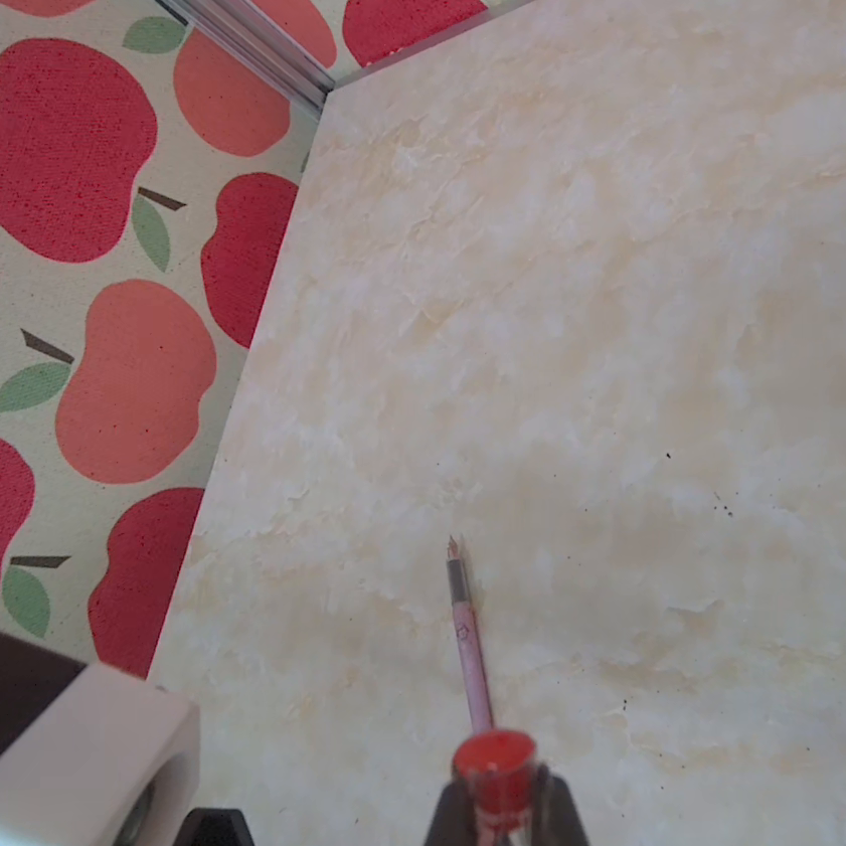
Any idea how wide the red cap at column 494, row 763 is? 10 millimetres.
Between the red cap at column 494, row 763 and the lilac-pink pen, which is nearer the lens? The red cap.
